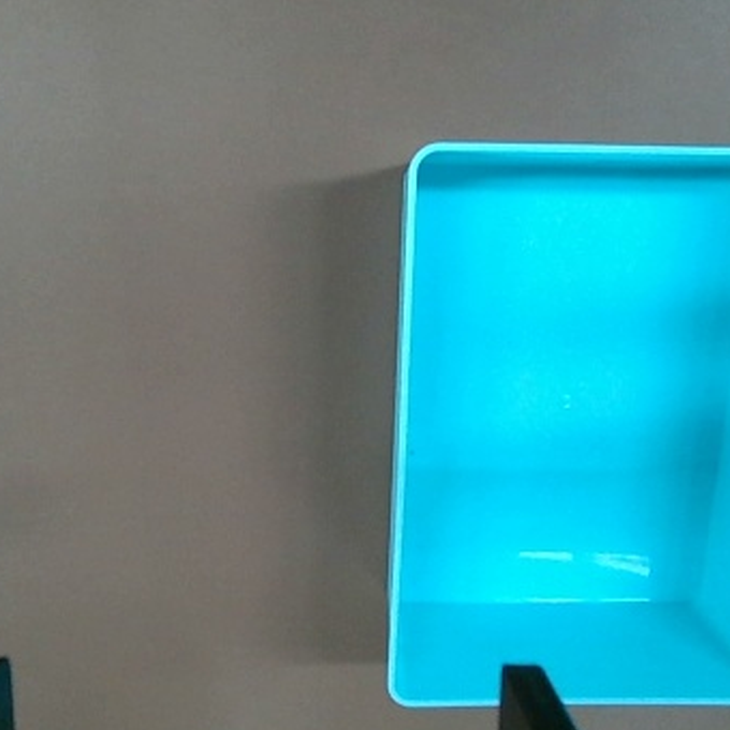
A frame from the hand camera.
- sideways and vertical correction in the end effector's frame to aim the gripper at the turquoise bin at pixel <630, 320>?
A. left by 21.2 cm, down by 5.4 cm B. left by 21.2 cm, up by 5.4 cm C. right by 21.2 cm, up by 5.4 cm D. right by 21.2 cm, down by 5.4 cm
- C.
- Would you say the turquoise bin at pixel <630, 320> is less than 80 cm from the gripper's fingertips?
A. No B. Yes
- B.
